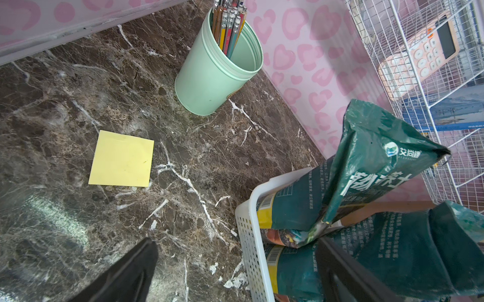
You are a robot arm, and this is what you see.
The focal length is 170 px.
what in-plane offset gets the end effector aligned with the mint-green cup seen at [210, 78] in the wrist cam view
A: left 1.6 inches and down 2.5 inches
B: right 1.6 inches and down 2.5 inches
C: left 1.6 inches and up 2.5 inches
D: right 1.6 inches and up 2.5 inches
=> C
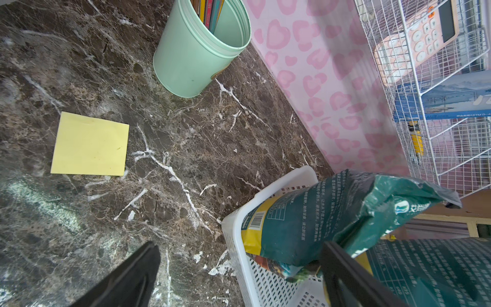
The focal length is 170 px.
what in-plane offset gets the end effector aligned with the white basket seen at [265, 289] in the wrist cam view
A: right 2.3 inches and up 13.5 inches
B: left 2.3 inches and up 13.5 inches
C: right 2.3 inches and down 13.5 inches
D: left 2.3 inches and down 13.5 inches
=> C
